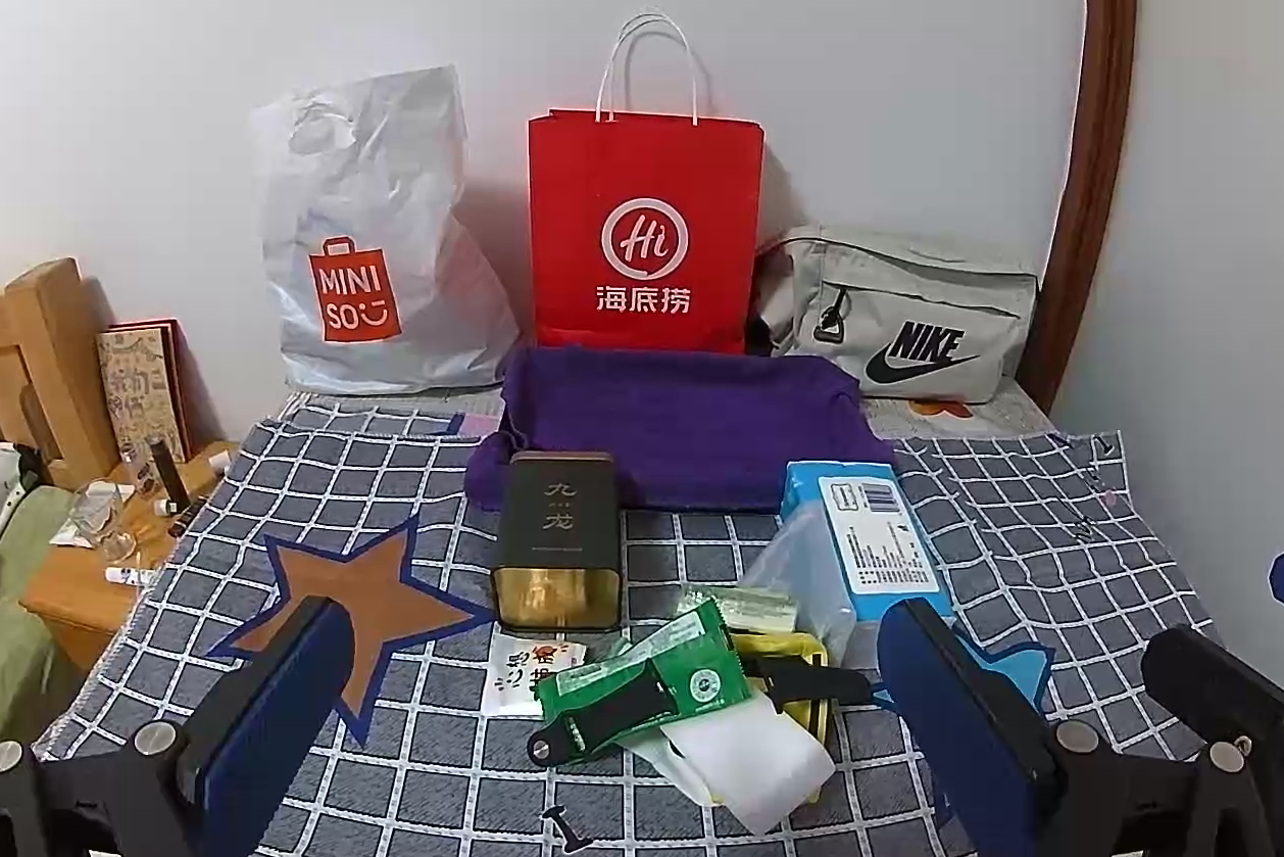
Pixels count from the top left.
Query: Would a person facing the camera need to reach to their right to get the grey waist bag at pixel (904,318)?
A. yes
B. no
Result: B.
Query: Which vertical line of a 3x3 composition grid lies farther from the white plastic bag at pixel (368,246): right or left?
A. left
B. right
Result: B.
Query: Hit the white plastic bag at pixel (368,246) sideways toward the nearest side edge of the frame. Which way is that, left or right?
A. right
B. left
Result: B.
Query: Nudging the grey waist bag at pixel (904,318) so it sits nearer the image's vertical centre line means moving it which way, left or right?
A. left
B. right
Result: A.
